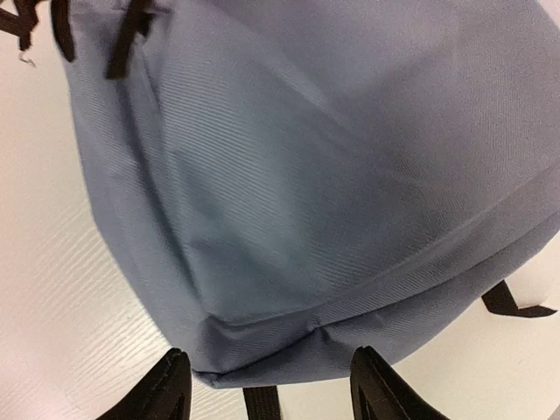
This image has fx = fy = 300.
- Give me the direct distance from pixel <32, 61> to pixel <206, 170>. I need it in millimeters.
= 269
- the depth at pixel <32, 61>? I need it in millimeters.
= 225
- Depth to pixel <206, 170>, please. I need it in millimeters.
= 163
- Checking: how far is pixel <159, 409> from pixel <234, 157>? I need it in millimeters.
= 126
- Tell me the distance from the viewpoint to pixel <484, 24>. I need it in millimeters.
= 140
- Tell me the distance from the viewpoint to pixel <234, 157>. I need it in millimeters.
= 162
